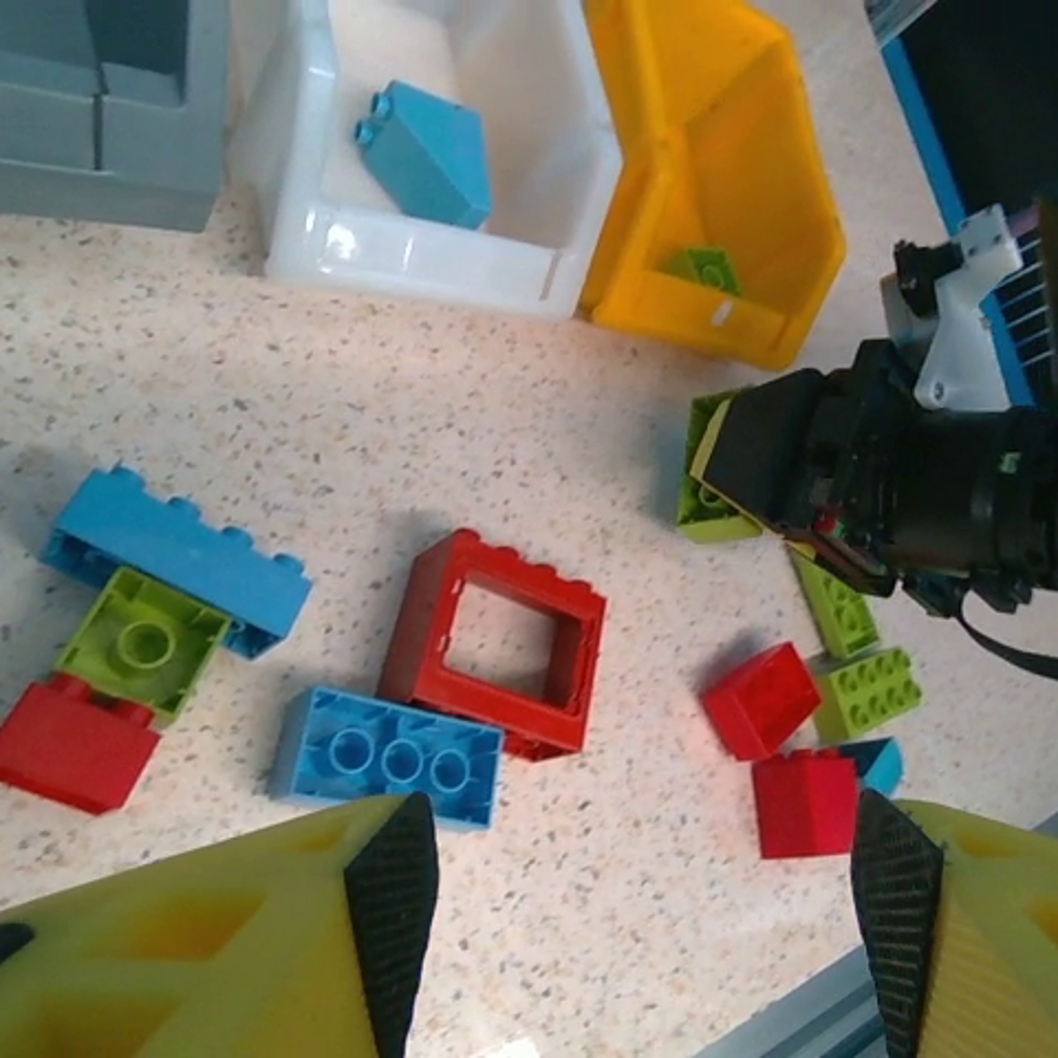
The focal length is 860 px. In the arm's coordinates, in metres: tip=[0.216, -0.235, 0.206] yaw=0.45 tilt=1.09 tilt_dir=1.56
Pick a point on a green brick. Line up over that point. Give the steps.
Green brick: pixel (142, 649)
Spot straight below the gripper: (180, 890)
Error right in the image ≈ -0.027 m
Error up in the image ≈ 0.057 m
Image right, in the arm's axes = (cos(yaw), sin(yaw)) = (cos(0.45), sin(0.45)) = (0.900, 0.435)
Image up, in the arm's axes = (-sin(yaw), cos(yaw)) = (-0.435, 0.900)
Move = error right * image right + error up * image up = -0.027 * (0.900, 0.435) + 0.057 * (-0.435, 0.900) = (-0.049, 0.040) m
Goal = tip + move = (0.216, -0.235) + (-0.049, 0.040) = (0.167, -0.195) m
Length of the move = sqrt((-0.049)^2 + 0.040^2) = 0.063 m
Lined up before moving (within 0.02 m)? 0.063 >= 0.02, so no
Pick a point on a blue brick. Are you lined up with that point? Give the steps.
Blue brick: pixel (113, 527)
Spot straight below the gripper: (180, 890)
Error right in the image ≈ -0.042 m
Error up in the image ≈ 0.084 m
Image right, in the arm's axes = (cos(yaw), sin(yaw)) = (cos(0.45), sin(0.45)) = (0.900, 0.435)
Image up, in the arm's axes = (-sin(yaw), cos(yaw)) = (-0.435, 0.900)
Move = error right * image right + error up * image up = -0.042 * (0.900, 0.435) + 0.084 * (-0.435, 0.900) = (-0.074, 0.057) m
Goal = tip + move = (0.216, -0.235) + (-0.074, 0.057) = (0.142, -0.178) m
Length of the move = sqrt((-0.074)^2 + 0.057^2) = 0.093 m
Lined up (within 0.02 m)? 0.093 >= 0.02, so no
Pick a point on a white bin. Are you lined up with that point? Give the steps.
White bin: pixel (514, 60)
Spot straight below the gripper: (180, 890)
Error right in the image ≈ 0.046 m
Error up in the image ≈ 0.321 m
Image right, in the arm's axes = (cos(yaw), sin(yaw)) = (cos(0.45), sin(0.45)) = (0.900, 0.435)
Image up, in the arm's axes = (-sin(yaw), cos(yaw)) = (-0.435, 0.900)
Move = error right * image right + error up * image up = 0.046 * (0.900, 0.435) + 0.321 * (-0.435, 0.900) = (-0.098, 0.309) m
Goal = tip + move = (0.216, -0.235) + (-0.098, 0.309) = (0.118, 0.074) m
Length of the move = sqrt((-0.098)^2 + 0.309^2) = 0.324 m
Lined up (within 0.02 m)? 0.324 >= 0.02, so no
